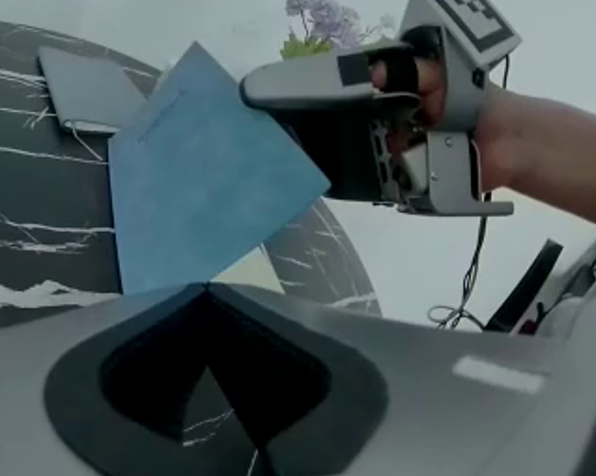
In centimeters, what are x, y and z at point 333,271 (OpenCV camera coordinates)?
(4.7, 4.5, 40.0)

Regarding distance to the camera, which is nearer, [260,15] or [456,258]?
[260,15]

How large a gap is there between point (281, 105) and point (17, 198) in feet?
0.691

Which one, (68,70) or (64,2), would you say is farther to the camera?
(64,2)

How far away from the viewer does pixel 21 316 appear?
0.393 feet

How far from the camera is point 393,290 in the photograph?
68.5cm

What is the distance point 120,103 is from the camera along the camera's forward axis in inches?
11.59

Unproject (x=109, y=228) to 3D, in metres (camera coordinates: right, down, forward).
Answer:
(-0.152, 0.000, 0.200)

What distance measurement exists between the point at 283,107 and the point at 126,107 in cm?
28.0

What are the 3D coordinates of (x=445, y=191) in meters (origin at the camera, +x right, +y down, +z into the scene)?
(0.087, -0.023, 0.165)

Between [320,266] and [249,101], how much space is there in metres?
0.271

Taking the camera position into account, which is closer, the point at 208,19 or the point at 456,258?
the point at 208,19

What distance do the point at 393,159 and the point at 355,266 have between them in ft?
0.910

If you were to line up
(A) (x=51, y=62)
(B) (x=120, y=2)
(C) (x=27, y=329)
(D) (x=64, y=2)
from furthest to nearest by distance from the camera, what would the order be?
(B) (x=120, y=2) > (D) (x=64, y=2) > (A) (x=51, y=62) > (C) (x=27, y=329)

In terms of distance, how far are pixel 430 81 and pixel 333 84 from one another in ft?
0.201

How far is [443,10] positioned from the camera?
13.7cm

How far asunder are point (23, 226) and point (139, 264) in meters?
0.092

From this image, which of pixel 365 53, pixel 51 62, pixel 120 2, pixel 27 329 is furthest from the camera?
pixel 120 2

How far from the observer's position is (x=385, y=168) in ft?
0.648

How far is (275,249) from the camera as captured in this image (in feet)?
1.133

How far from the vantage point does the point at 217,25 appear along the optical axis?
1.573ft

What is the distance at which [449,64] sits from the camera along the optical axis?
0.459 feet

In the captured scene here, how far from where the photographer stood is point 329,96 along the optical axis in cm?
14.9
